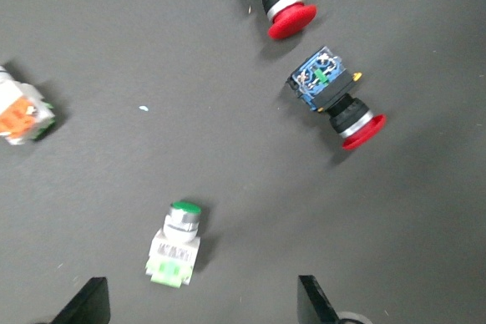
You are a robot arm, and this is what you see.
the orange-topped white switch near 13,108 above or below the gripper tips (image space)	Above.
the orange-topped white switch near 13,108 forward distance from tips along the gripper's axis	8.5 centimeters.
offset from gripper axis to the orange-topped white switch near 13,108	Left: 14.8 centimeters, then up: 10.5 centimeters.
